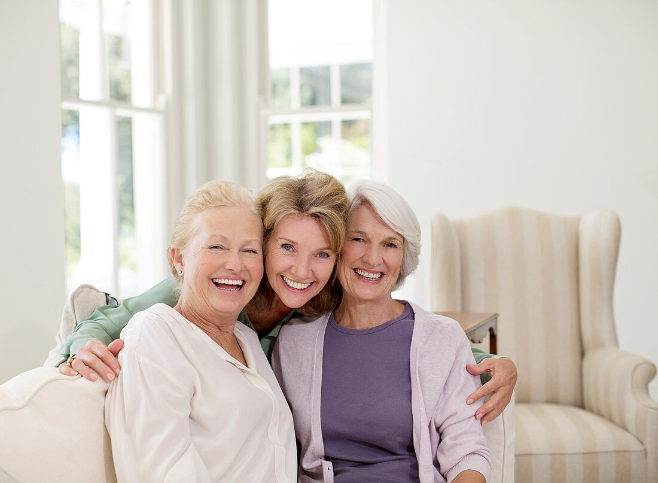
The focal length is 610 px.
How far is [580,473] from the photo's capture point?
7.64 ft

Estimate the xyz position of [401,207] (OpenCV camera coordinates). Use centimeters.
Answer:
(20, -9, 169)

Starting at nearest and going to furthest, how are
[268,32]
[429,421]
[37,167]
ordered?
[429,421]
[37,167]
[268,32]

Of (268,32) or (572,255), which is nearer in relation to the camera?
(572,255)

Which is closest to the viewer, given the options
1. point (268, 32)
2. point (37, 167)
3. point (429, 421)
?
point (429, 421)

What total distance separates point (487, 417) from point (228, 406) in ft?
2.32

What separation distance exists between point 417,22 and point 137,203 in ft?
7.05

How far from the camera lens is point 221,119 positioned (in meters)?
4.31

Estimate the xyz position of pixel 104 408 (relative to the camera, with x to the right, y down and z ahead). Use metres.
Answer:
(-0.48, 0.36, 1.30)

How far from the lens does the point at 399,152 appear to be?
3988 mm

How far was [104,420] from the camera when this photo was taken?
1.29 metres

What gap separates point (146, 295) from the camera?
1.75 m

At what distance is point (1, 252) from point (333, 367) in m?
1.66

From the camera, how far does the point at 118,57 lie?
369cm

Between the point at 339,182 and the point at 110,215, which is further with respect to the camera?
the point at 110,215

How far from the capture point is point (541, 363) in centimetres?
292

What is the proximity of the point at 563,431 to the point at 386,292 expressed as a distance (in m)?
1.16

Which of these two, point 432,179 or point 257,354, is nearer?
point 257,354

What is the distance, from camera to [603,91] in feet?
12.0

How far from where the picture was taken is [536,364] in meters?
2.92

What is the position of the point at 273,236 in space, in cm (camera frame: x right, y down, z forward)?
(-15, -1, 161)

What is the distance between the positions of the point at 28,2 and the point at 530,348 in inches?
109

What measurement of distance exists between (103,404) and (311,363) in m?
0.60
